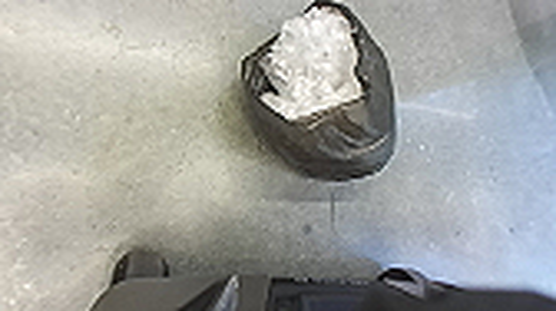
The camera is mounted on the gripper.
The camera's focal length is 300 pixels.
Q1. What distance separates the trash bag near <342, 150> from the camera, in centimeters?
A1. I'd estimate 52.9 centimeters.

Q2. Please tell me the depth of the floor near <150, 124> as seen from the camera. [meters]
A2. 0.581 meters.

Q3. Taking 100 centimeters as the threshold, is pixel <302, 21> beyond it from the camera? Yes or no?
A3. no

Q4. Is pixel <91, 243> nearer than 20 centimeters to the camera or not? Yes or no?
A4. no

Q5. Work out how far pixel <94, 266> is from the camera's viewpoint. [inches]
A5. About 20.4 inches.

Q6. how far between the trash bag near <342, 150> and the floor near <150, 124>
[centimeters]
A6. About 36.7 centimeters.

